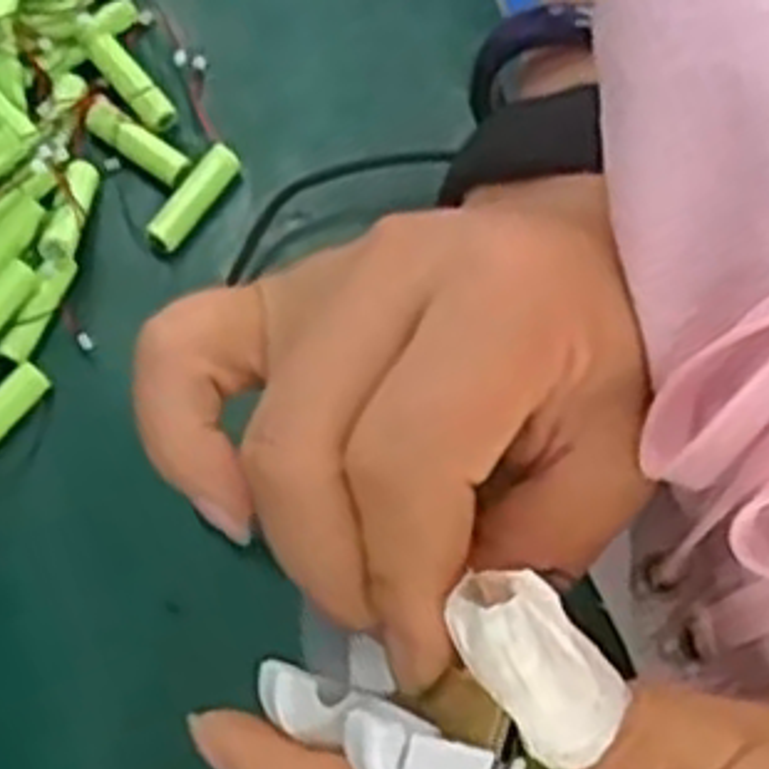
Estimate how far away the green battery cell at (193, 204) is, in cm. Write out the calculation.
Opposite edges: (232, 150), (154, 246)
Real size: about 5.2 cm
Size in pixels = sqrt((232 - 154)^2 + (246 - 150)^2) = 124 px
Focal length: about 1430 px
Distance = focal length * real size / size in pixels = 1430 * 5.2 / 124 = 60.0 cm
